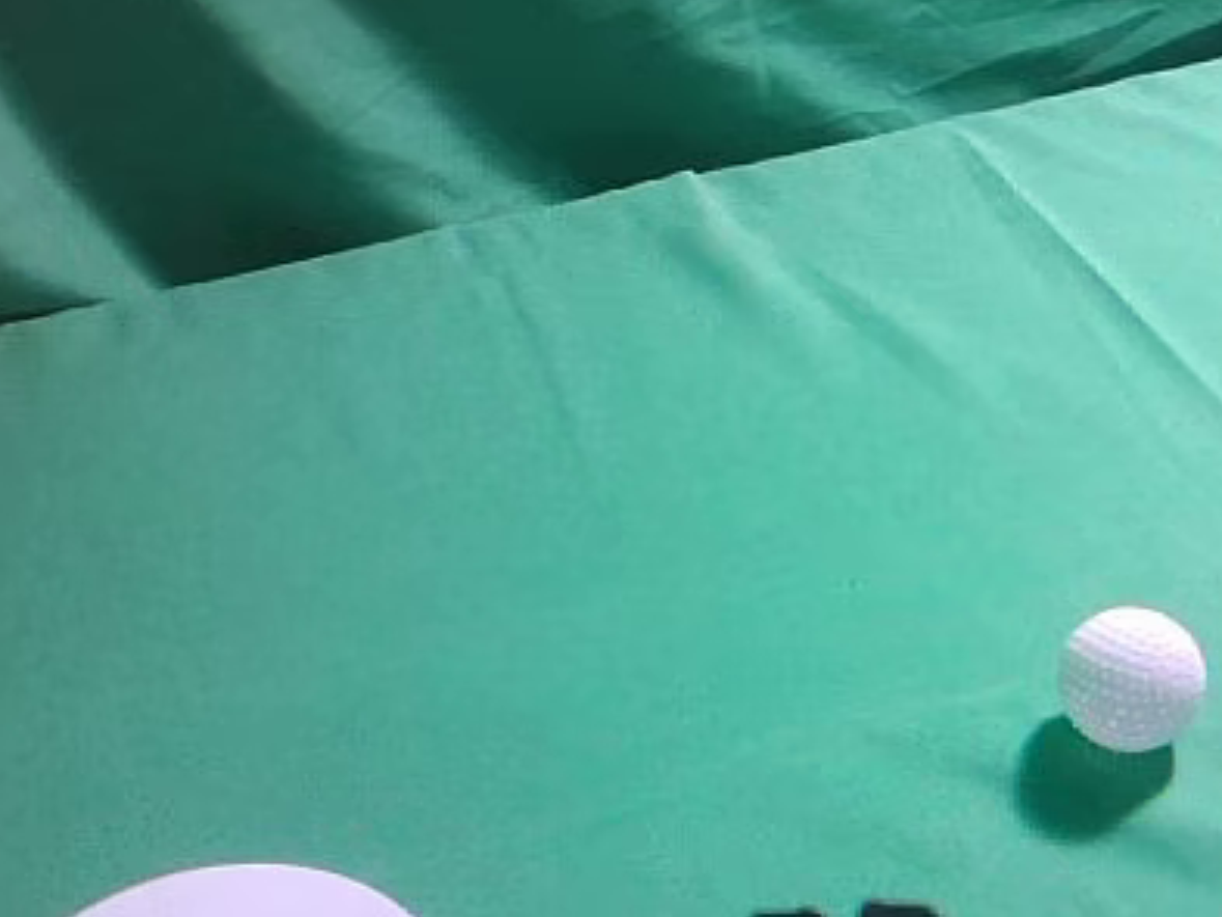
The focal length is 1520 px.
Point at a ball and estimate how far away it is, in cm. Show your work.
Location: (1136, 672)
Edges: (1061, 679), (1204, 679)
Span in pixels = 1204 - 1061 = 143 px
Physical span ≈ 3.8 cm
Depth = focal length · physical span / span in pixels = 1520 · 3.8 / 143 = 40.4 cm
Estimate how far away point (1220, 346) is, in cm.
58.4
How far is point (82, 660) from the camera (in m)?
0.49
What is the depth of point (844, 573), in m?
0.50
